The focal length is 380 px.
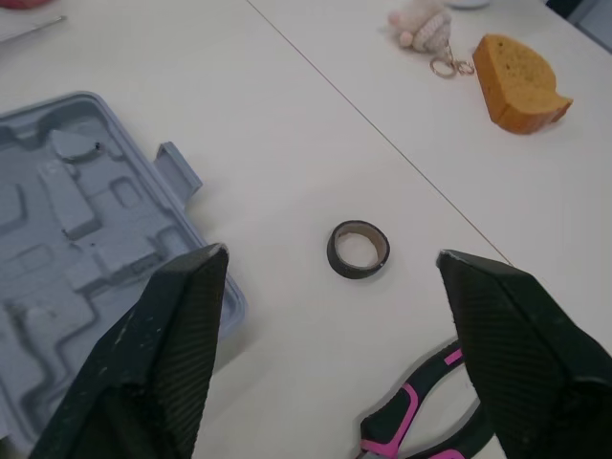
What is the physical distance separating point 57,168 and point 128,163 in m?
0.043

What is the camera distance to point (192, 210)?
0.257 meters

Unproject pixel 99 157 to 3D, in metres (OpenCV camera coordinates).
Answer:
(-0.141, -0.051, 0.253)

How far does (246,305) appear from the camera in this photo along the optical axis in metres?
0.216

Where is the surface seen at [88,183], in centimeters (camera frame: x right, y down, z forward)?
(-14.2, -3.2, 24.2)

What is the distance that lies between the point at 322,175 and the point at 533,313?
0.807ft

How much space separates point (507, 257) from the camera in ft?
0.998

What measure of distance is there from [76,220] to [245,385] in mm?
143

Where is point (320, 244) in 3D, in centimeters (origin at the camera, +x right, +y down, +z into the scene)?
(1.0, 0.9, 27.1)

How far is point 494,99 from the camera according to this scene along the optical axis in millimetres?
373

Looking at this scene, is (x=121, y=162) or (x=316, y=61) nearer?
(x=121, y=162)

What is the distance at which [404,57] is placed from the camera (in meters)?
0.406

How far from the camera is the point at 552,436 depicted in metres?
0.062

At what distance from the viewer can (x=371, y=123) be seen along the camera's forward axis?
0.347 metres

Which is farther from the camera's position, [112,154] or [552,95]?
[552,95]

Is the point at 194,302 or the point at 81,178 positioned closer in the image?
the point at 194,302

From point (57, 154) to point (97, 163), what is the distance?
0.027 meters

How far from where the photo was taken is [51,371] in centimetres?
18.9

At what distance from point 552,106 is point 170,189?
0.354 m

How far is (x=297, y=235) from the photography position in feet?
0.885

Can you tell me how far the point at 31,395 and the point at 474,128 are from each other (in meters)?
0.407

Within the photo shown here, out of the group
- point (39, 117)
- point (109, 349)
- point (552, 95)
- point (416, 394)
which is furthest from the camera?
point (552, 95)

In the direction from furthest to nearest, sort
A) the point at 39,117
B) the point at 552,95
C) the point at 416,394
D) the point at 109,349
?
1. the point at 552,95
2. the point at 39,117
3. the point at 416,394
4. the point at 109,349
